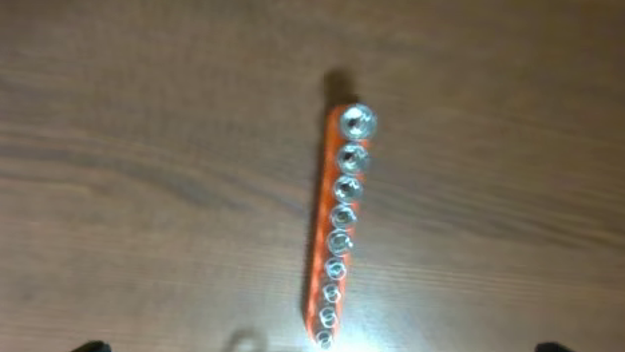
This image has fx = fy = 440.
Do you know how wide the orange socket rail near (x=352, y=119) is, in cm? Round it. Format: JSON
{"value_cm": 2}
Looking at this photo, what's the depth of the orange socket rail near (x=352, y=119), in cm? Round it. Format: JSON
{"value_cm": 21}
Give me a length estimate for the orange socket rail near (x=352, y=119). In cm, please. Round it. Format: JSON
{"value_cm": 12}
